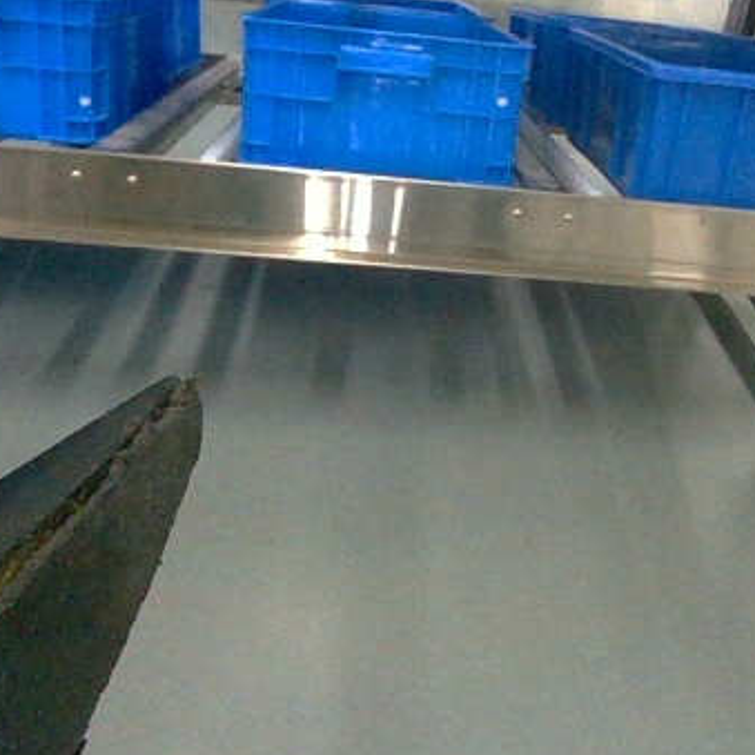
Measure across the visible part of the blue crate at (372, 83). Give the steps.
Real size ≈ 29.6 cm
Edges: (245, 71), (520, 97)
Size in the image = √((520 − 245)² + (97 − 71)²) = 276 px
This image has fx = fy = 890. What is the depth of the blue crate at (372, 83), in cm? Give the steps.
Distance from the camera = focal length × real size ÷ size in the image = 890 × 29.6 ÷ 276 = 95.4 cm
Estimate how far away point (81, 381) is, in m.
1.296
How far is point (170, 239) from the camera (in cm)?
92.0
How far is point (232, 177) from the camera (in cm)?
90.0
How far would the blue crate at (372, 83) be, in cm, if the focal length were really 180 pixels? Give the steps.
Distance from the camera = focal length × real size ÷ size in the image = 180 × 29.6 ÷ 276 = 19.3 cm
